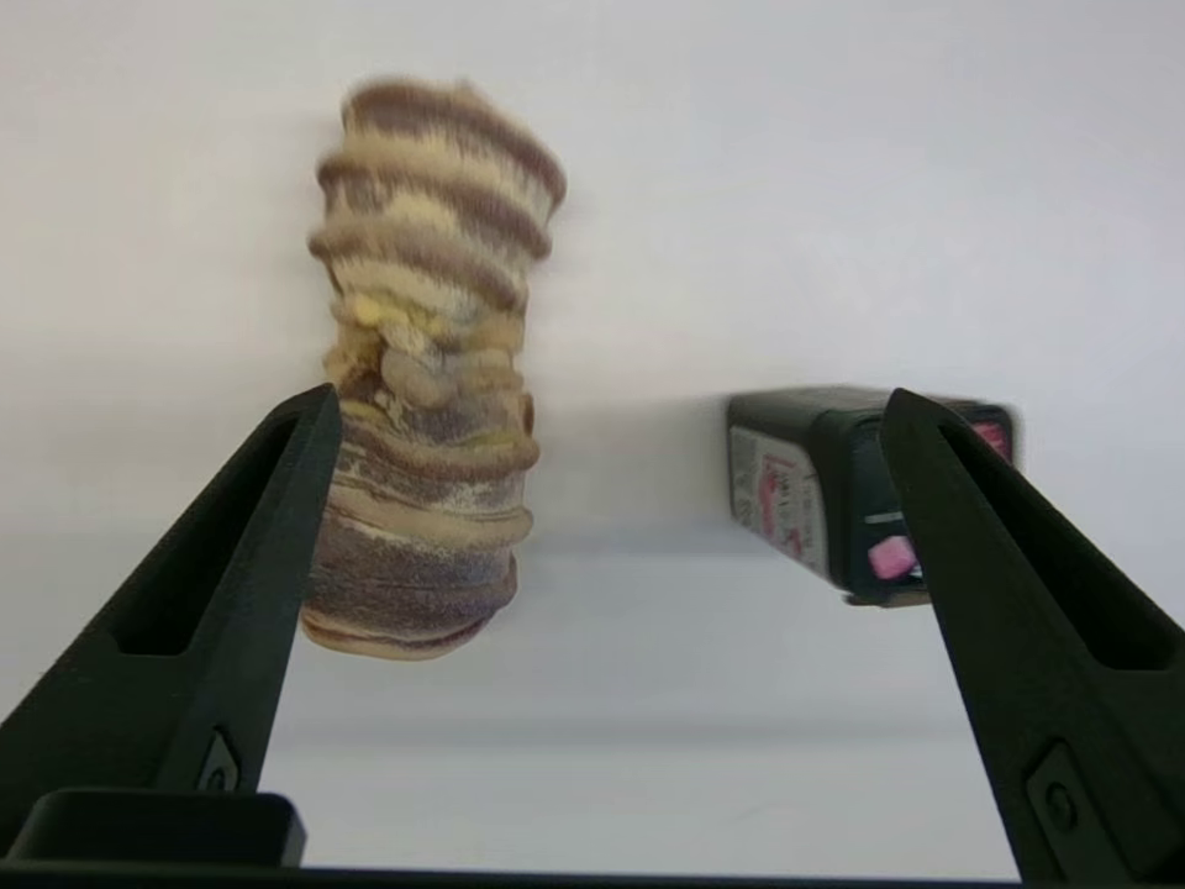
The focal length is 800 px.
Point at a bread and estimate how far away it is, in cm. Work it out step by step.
Location: (441, 180)
Endpoints: (393, 658), (449, 87)
Span in pixels = sqrt((449 - 393)^2 + (658 - 87)^2) = 574 px
Physical span ≈ 15.5 cm
Distance = focal length * physical span / span in pixels = 800 * 15.5 / 574 = 21.6 cm
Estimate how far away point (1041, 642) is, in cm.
8.8
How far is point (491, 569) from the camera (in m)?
0.227
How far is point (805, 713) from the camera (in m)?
0.297
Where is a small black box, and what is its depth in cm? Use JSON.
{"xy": [814, 498], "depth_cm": 20.9}
